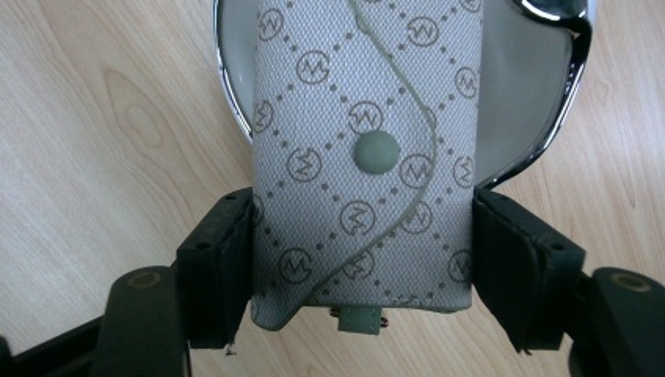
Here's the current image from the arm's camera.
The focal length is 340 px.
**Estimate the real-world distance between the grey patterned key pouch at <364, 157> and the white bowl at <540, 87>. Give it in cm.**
Looks like 9.0 centimeters.

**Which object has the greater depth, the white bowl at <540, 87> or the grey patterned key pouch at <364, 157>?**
The white bowl is further away.

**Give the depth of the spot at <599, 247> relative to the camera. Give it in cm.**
27.2 centimeters or so.

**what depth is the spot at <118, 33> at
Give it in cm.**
Estimated at 17.2 centimeters.

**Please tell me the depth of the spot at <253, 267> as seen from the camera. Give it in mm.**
Estimated at 79 millimeters.

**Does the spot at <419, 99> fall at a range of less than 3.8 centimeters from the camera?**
no

